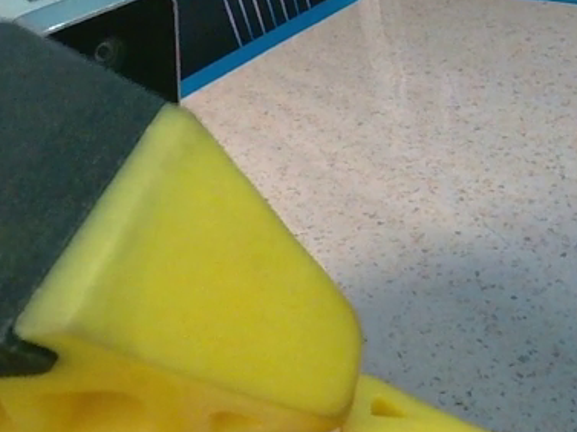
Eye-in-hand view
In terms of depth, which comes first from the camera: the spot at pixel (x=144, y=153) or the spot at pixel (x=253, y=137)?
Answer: The spot at pixel (x=144, y=153) is in front.
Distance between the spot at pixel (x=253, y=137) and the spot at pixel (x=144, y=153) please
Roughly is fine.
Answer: The distance is about 48 cm.
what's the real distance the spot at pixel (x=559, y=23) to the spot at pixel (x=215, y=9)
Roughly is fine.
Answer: I'd say 37 cm.
